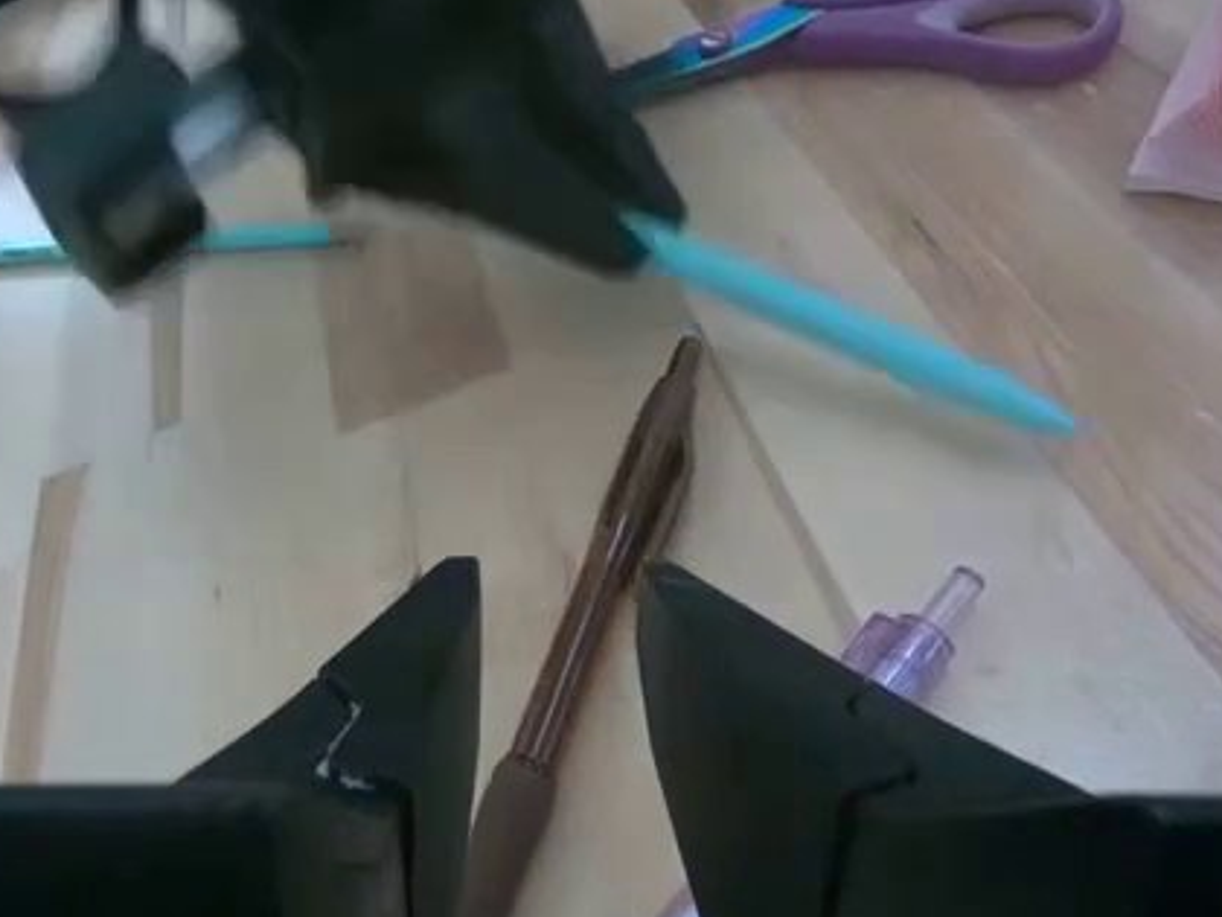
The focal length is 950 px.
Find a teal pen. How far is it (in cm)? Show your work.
Position in the image: (801, 310)
Edges: (646, 242), (1072, 430)
Size in pixels = √((1072 - 646)² + (430 - 242)²) = 466 px
Actual size ≈ 8.9 cm
Distance = focal length × actual size / size in pixels = 950 × 8.9 / 466 = 18.1 cm
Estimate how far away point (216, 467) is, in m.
0.241
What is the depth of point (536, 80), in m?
0.202
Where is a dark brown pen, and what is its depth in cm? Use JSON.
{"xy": [638, 510], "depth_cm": 18.8}
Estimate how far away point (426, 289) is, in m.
0.256
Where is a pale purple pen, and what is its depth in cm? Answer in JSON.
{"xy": [897, 650], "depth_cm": 15.6}
